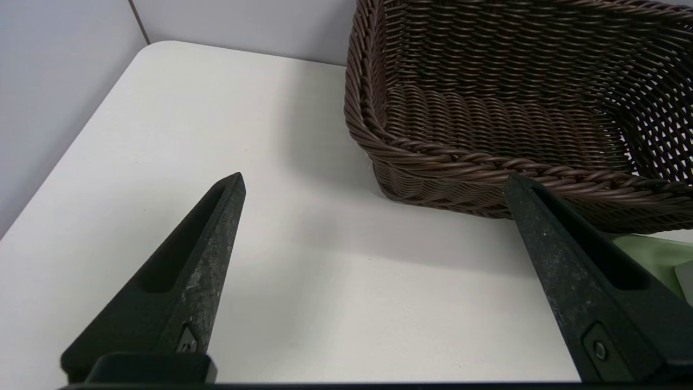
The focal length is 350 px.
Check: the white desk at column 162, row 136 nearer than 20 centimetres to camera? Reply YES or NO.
NO
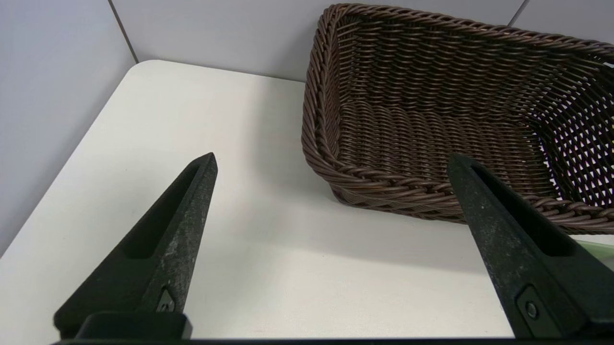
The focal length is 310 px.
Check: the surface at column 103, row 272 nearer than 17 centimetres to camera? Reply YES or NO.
YES
